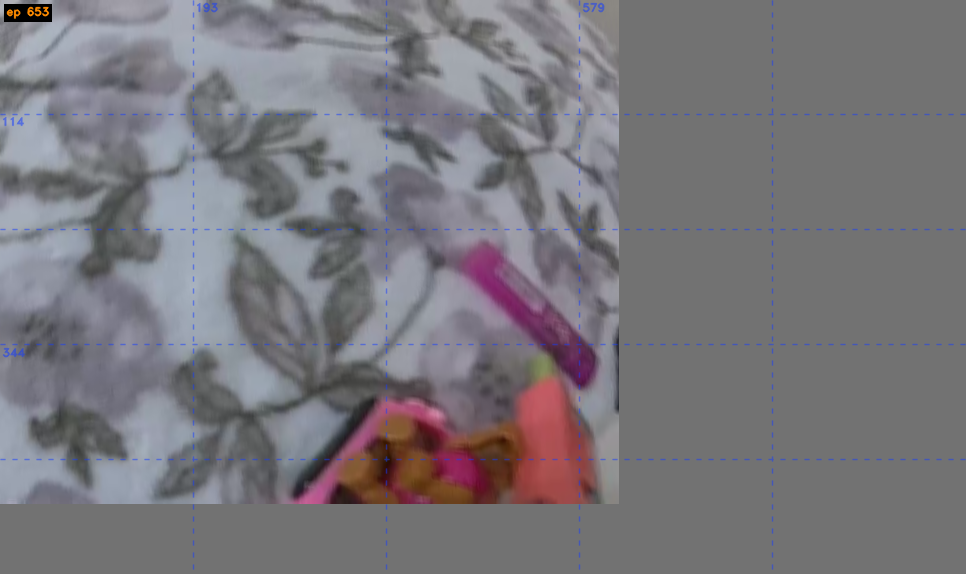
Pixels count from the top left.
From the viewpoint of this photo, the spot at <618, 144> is 11.1 inches away.
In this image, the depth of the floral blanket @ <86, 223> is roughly 6.7 inches.
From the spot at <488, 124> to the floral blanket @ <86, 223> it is 7.9 inches.
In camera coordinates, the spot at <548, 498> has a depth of 4.2 inches.
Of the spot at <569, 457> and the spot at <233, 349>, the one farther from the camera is the spot at <233, 349>.
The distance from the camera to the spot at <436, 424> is 6.2 inches.
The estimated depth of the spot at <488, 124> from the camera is 9.6 inches.
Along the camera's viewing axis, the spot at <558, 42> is 12.5 inches out.
